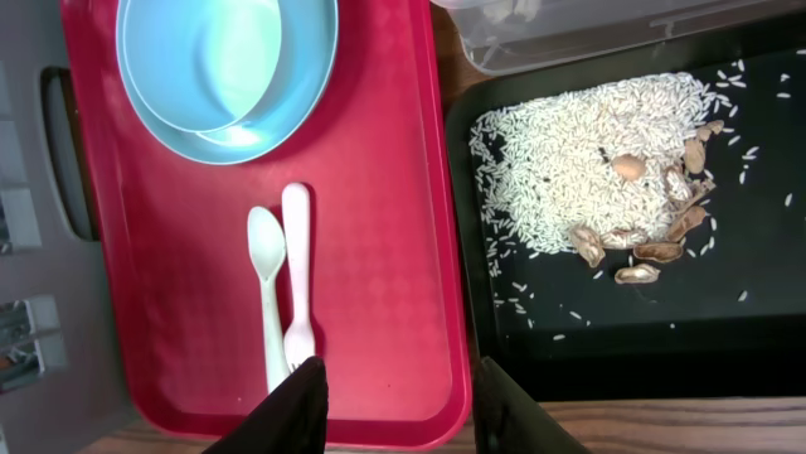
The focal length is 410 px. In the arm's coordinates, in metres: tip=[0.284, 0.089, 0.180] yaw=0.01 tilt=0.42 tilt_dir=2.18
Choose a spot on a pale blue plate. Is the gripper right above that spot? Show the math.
Pale blue plate: pixel (231, 145)
Where the gripper would land: (464, 259)
Offset right in the image ≈ -0.180 m
Offset up in the image ≈ 0.077 m
Image right, in the arm's axes = (cos(yaw), sin(yaw)) = (cos(0.01), sin(0.01)) = (1.000, 0.010)
Image up, in the arm's axes = (-sin(yaw), cos(yaw)) = (-0.010, 1.000)
Move = offset right * image right + offset up * image up = -0.180 * (1.000, 0.010) + 0.077 * (-0.010, 1.000) = (-0.181, 0.075) m
New position = tip + move = (0.284, 0.089) + (-0.181, 0.075) = (0.103, 0.164) m
Distance to move = sqrt((-0.181)^2 + 0.075^2) = 0.196 m
Lined up (within 0.02 m)? 0.196 >= 0.02, so no
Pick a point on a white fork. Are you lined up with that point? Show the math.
White fork: pixel (297, 342)
Where the gripper would land: (464, 259)
Offset right in the image ≈ -0.127 m
Offset up in the image ≈ -0.073 m
Image right, in the arm's axes = (cos(yaw), sin(yaw)) = (cos(0.01), sin(0.01)) = (1.000, 0.010)
Image up, in the arm's axes = (-sin(yaw), cos(yaw)) = (-0.010, 1.000)
Move = offset right * image right + offset up * image up = -0.127 * (1.000, 0.010) + (-0.073) * (-0.010, 1.000) = (-0.126, -0.074) m
New position = tip + move = (0.284, 0.089) + (-0.126, -0.074) = (0.158, 0.015) m
Distance to move = sqrt((-0.126)^2 + (-0.074)^2) = 0.146 m
Lined up (within 0.02 m)? 0.146 >= 0.02, so no
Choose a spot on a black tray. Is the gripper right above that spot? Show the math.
Black tray: pixel (732, 348)
Where the gripper would land: (464, 259)
Offset right in the image ≈ 0.158 m
Offset up in the image ≈ -0.051 m
Image right, in the arm's axes = (cos(yaw), sin(yaw)) = (cos(0.01), sin(0.01)) = (1.000, 0.010)
Image up, in the arm's axes = (-sin(yaw), cos(yaw)) = (-0.010, 1.000)
Move = offset right * image right + offset up * image up = 0.158 * (1.000, 0.010) + (-0.051) * (-0.010, 1.000) = (0.159, -0.049) m
New position = tip + move = (0.284, 0.089) + (0.159, -0.049) = (0.443, 0.040) m
Distance to move = sqrt(0.159^2 + (-0.049)^2) = 0.166 m
Lined up (within 0.02 m)? 0.166 >= 0.02, so no
